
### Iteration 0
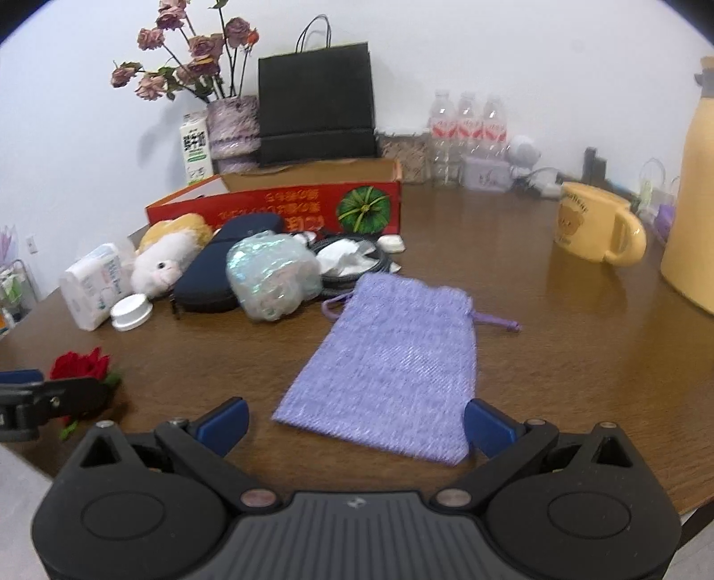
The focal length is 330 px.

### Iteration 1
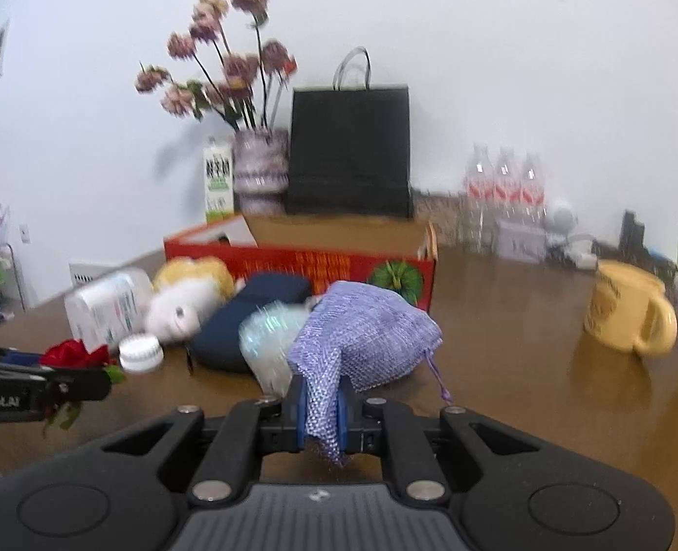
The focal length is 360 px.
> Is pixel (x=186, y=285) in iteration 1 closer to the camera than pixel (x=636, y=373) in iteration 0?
Nope.
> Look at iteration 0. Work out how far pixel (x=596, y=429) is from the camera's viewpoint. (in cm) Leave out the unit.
7.5

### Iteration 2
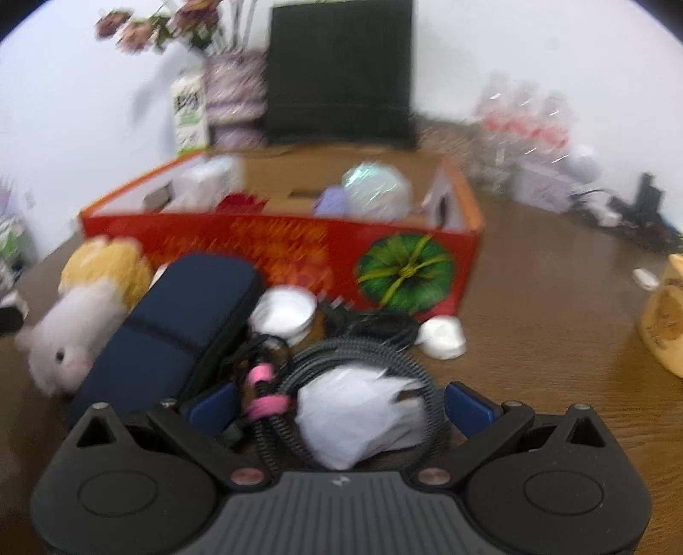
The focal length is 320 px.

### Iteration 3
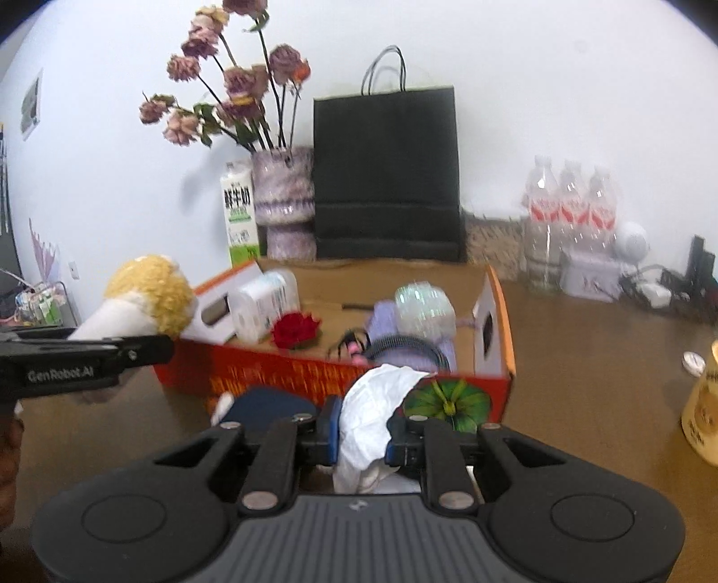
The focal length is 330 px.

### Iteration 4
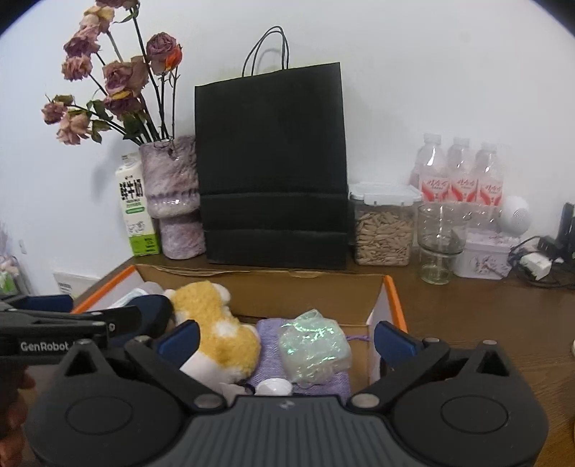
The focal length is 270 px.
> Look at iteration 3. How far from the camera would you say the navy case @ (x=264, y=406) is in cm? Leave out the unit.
21.7
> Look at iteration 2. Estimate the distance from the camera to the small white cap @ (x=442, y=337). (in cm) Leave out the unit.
18.5
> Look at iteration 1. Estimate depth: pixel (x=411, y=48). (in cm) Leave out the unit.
70.9
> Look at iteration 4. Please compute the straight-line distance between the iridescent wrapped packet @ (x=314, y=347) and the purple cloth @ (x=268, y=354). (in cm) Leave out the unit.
7.1
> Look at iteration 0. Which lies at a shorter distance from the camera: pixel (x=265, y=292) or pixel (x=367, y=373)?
pixel (x=367, y=373)
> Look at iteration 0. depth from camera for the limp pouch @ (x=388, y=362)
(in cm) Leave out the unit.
19.2
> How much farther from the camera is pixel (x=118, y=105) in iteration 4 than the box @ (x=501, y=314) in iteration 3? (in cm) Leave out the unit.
4.6
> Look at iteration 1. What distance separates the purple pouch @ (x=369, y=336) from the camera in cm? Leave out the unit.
16.5
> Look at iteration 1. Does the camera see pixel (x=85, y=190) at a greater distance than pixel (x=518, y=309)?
Yep.
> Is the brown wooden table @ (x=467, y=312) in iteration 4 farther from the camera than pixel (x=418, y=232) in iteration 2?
Yep.
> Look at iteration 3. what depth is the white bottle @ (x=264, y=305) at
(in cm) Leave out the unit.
37.3
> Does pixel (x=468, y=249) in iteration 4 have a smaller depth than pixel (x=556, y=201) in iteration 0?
Yep.
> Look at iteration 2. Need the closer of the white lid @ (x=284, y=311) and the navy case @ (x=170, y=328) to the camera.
navy case
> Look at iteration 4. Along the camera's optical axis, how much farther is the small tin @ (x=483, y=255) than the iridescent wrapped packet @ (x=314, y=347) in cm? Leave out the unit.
14.3
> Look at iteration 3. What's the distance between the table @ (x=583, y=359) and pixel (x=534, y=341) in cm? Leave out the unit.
6.5
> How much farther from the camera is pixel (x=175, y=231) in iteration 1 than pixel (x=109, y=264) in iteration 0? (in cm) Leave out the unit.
74.6
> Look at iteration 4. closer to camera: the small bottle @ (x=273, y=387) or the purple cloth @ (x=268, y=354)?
small bottle
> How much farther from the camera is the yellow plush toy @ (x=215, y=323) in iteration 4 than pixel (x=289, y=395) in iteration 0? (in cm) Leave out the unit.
4.8
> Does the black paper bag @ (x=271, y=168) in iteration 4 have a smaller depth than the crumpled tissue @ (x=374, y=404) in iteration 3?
Nope.
